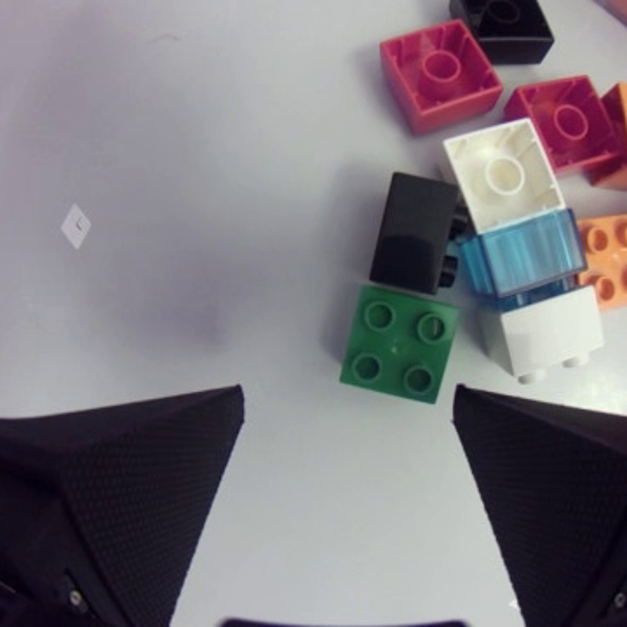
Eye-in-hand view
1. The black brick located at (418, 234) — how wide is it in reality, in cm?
The black brick located at (418, 234) is approximately 1.9 cm in width.
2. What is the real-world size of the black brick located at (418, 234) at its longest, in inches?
Physically, the black brick located at (418, 234) is about 1.2 in in length.
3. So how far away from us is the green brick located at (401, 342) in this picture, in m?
Seen from the camera, the green brick located at (401, 342) lies at a depth of 0.120 m.
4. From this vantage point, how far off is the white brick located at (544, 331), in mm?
The depth of the white brick located at (544, 331) is 104 mm.
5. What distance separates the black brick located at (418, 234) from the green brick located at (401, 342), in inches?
The distance from the black brick located at (418, 234) to the green brick located at (401, 342) is 1.3 in.
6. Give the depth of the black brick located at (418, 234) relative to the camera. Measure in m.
The z-distance from the camera to the black brick located at (418, 234) is 0.107 m.
